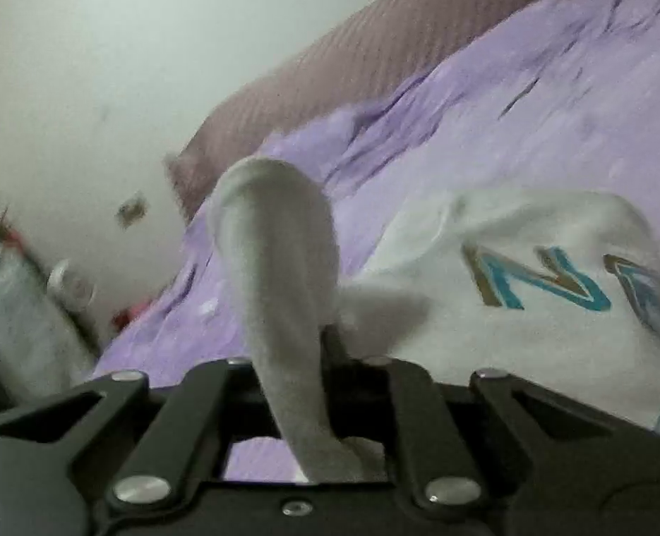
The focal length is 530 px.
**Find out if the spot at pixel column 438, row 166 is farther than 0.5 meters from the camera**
yep

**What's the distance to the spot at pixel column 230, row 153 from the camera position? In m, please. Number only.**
2.0

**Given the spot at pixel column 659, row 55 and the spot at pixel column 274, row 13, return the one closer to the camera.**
spot at pixel column 659, row 55

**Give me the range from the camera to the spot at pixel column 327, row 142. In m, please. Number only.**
1.6

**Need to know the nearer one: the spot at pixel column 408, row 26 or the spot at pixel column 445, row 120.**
spot at pixel column 445, row 120

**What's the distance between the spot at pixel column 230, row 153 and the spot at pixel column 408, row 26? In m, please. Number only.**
0.9

